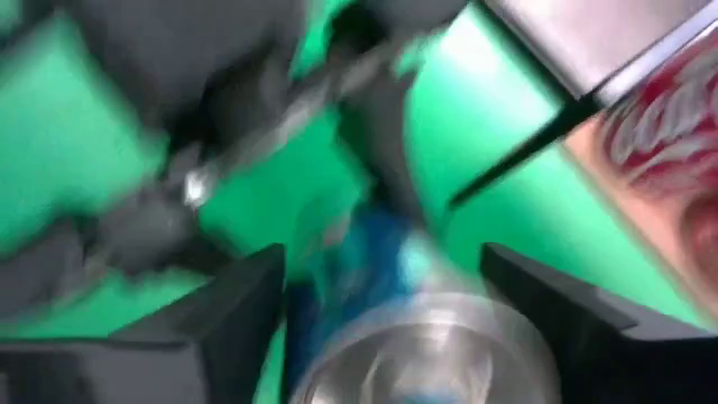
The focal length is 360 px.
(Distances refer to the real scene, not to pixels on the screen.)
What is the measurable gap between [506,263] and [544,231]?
1.000 feet

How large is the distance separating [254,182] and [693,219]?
29.7cm

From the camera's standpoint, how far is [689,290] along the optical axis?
0.196 m

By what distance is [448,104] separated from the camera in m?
0.379

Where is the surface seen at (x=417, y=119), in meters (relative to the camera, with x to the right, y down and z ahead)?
(0.061, -0.081, 0.367)

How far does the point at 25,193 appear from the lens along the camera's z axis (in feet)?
0.922

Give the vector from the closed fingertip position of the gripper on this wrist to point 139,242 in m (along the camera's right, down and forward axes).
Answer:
(-0.077, -0.005, 0.001)

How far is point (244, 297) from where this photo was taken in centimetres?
7.1

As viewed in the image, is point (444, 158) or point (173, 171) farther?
point (444, 158)

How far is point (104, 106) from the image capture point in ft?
1.030

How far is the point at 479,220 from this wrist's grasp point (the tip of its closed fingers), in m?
0.259

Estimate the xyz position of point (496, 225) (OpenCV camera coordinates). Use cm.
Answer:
(13.3, 2.4, 34.8)

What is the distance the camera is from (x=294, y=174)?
0.326 meters

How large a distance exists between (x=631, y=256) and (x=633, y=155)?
0.811ft

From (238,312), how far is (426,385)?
3.7 cm

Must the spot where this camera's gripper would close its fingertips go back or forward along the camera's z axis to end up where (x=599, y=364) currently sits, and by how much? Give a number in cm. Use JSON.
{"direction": "back", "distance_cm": 4.7}

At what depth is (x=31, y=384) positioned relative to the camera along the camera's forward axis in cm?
3.3

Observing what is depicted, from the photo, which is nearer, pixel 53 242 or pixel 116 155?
pixel 53 242

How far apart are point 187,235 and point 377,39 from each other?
9.1 centimetres

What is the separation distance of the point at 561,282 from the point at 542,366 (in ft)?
0.060

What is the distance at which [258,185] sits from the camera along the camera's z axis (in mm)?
317

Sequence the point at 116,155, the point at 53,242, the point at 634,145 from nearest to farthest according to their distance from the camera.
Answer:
the point at 53,242
the point at 634,145
the point at 116,155

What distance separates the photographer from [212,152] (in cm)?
12.2

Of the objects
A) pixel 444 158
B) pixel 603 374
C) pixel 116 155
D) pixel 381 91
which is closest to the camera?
pixel 603 374

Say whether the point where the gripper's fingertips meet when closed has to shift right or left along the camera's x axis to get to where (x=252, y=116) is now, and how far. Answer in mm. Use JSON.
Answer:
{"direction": "left", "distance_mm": 45}

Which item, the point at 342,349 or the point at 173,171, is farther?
the point at 173,171

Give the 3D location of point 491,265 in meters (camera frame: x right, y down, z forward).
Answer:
(0.036, 0.018, 0.098)
